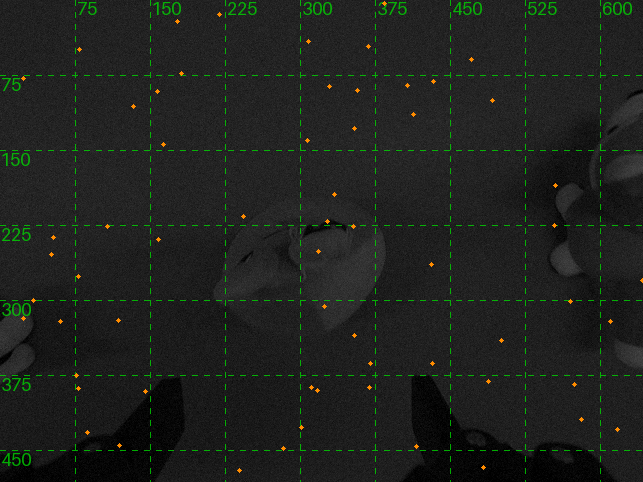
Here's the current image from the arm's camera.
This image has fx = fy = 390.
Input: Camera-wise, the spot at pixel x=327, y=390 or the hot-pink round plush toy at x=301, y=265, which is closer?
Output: the hot-pink round plush toy at x=301, y=265
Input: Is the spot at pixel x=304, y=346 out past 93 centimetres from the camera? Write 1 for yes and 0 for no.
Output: 0
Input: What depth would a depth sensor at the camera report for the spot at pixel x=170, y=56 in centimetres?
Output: 48.6 centimetres
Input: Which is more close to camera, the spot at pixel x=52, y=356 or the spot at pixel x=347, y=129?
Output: the spot at pixel x=347, y=129
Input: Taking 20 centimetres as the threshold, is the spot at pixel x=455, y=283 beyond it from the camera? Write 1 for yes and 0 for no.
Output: 1
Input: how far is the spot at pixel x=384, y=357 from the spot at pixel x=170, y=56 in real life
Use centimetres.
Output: 47.7 centimetres
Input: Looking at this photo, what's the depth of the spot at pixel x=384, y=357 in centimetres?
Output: 51.9 centimetres
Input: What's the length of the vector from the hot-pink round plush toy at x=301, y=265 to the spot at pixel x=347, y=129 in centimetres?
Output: 22.9 centimetres
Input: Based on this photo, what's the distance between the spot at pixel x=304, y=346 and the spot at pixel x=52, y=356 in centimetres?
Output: 36.9 centimetres
